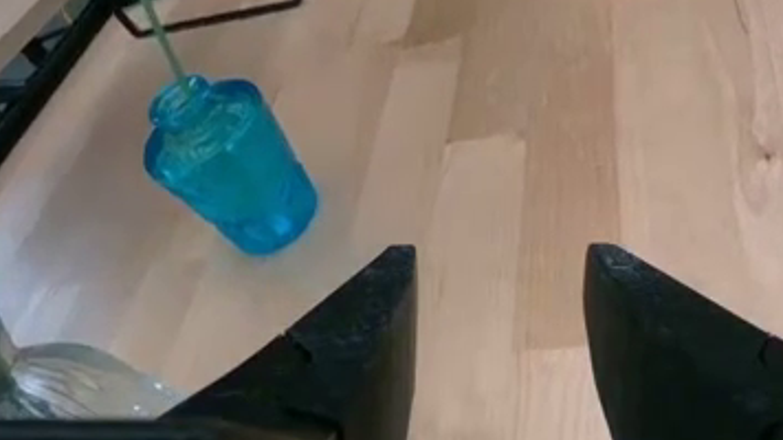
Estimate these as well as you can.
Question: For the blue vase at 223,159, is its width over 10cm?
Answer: no

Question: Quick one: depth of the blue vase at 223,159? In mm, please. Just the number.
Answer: 351

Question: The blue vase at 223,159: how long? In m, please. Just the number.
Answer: 0.105

